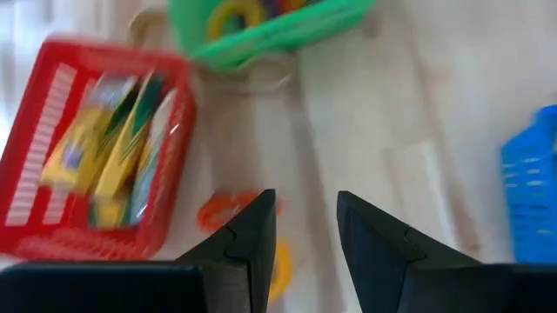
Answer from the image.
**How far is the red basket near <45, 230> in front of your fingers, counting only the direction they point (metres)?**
approximately 0.087 metres

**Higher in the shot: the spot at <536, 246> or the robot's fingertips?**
the robot's fingertips

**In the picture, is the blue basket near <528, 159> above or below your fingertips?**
above

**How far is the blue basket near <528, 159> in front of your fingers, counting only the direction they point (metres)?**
approximately 0.064 metres

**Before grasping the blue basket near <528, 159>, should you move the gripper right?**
yep

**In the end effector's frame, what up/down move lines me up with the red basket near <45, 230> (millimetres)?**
down 71 millimetres

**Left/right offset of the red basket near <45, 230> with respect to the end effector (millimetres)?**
left 193 millimetres

